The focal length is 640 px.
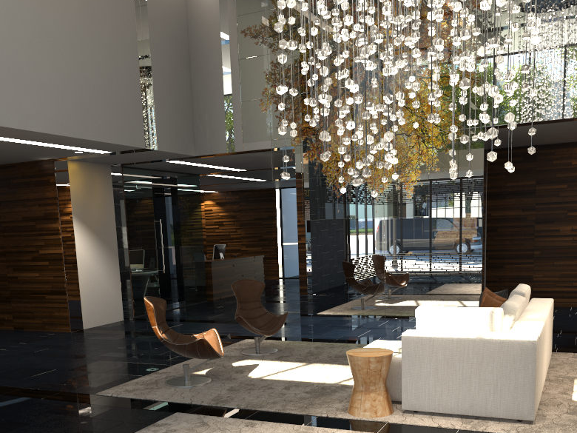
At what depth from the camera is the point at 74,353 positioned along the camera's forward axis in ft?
27.8

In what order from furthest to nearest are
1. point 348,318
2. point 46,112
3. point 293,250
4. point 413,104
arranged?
point 293,250
point 348,318
point 46,112
point 413,104

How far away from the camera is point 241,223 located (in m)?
20.6

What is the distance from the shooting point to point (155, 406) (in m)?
5.61

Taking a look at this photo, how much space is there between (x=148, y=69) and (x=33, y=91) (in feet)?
7.83

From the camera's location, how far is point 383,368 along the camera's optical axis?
199 inches

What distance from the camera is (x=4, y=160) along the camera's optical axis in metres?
10.4

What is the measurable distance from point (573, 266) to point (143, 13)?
8.10m

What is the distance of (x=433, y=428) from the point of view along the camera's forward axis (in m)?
4.71

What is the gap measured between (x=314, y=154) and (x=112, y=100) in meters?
2.85

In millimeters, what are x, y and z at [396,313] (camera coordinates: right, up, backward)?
(1632, -1448, -9526)

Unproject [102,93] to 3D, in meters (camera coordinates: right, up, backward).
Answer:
(-2.49, 1.60, -8.97)

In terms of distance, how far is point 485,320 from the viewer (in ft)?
16.6

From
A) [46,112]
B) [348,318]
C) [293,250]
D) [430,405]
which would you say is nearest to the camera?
[430,405]

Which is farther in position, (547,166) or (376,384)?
(547,166)

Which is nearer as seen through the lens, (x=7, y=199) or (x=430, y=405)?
(x=430, y=405)

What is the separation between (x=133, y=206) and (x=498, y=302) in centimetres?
768

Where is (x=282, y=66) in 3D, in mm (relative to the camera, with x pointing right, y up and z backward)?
(-30, 750, -3507)

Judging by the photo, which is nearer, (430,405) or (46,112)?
(430,405)

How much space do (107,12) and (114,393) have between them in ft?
17.8

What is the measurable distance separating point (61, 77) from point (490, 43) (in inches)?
261

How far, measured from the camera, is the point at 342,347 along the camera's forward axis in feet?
26.7

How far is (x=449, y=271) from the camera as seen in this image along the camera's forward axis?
922 centimetres
